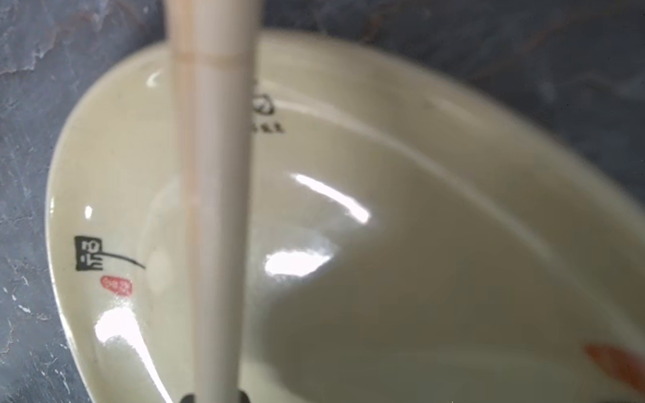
From the camera, how far is the point at <144, 276>?
Options: 283 millimeters | 180 millimeters | 114 millimeters | 72 millimeters
114 millimeters

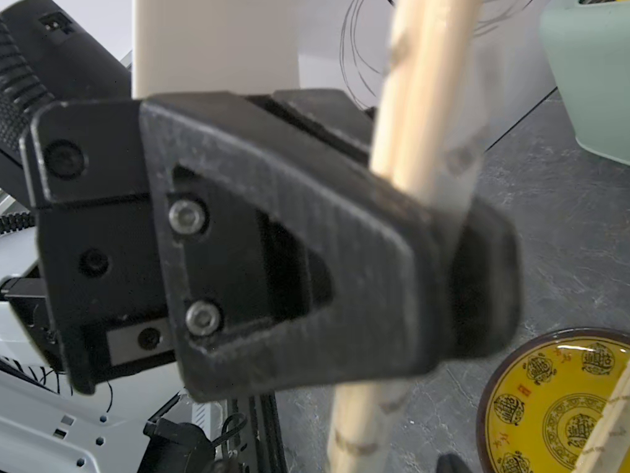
From the camera, how far is the point at <267, 47>?
Options: 170 millimeters | 82 millimeters | 244 millimeters | 118 millimeters
118 millimeters

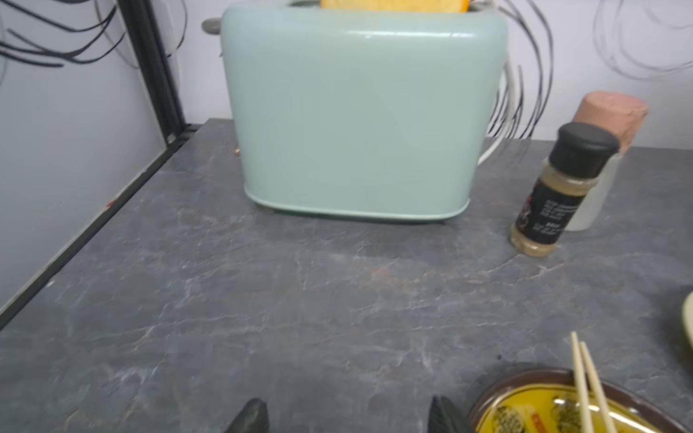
From the camera, how far is the point at <336, 162>?
Options: 269 millimeters | 160 millimeters
269 millimeters

